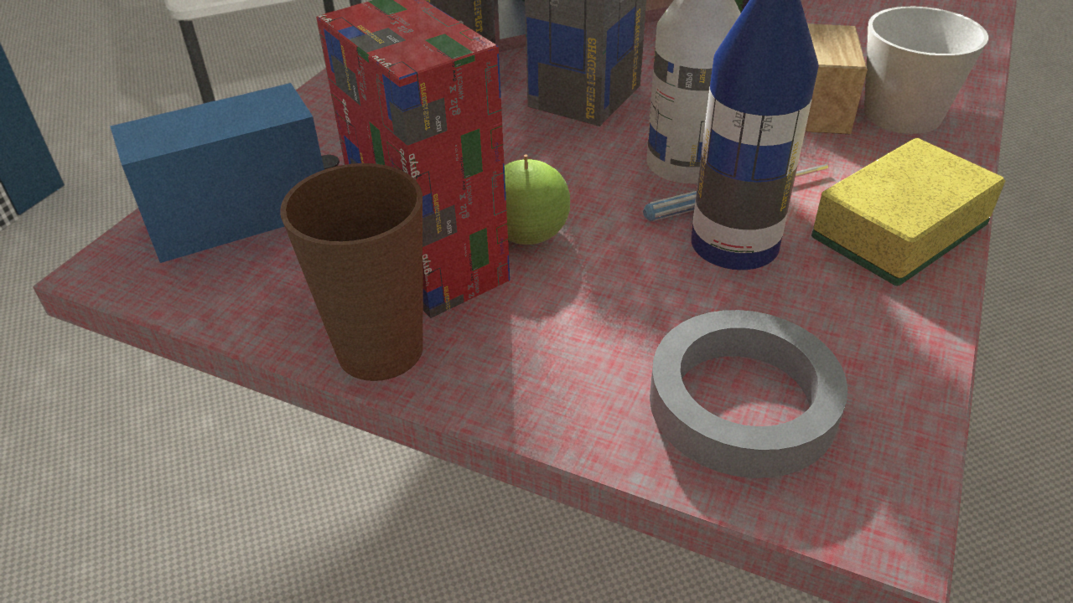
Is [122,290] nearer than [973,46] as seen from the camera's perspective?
Yes

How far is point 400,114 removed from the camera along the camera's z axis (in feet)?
1.536

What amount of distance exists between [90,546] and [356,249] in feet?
4.070

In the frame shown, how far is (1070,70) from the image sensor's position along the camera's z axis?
8.434 ft

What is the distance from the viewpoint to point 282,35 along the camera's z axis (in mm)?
2843

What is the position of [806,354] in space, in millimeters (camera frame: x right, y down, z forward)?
(155, 31, 501)

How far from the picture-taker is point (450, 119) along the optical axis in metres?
0.486

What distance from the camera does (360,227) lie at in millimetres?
518

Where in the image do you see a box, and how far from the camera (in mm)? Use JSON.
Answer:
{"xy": [427, 131], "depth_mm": 481}

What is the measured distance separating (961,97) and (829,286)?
1.009ft

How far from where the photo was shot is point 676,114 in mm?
639

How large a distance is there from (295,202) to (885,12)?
1.707ft

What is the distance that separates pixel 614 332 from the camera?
552 millimetres

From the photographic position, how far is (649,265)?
601 millimetres

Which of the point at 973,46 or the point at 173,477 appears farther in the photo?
the point at 173,477

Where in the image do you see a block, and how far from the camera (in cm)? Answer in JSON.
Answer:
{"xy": [217, 167], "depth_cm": 59.0}

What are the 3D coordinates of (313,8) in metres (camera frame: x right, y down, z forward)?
(-0.764, -1.005, 2.998)

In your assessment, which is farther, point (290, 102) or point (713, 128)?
point (290, 102)

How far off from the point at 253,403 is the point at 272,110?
3.758ft
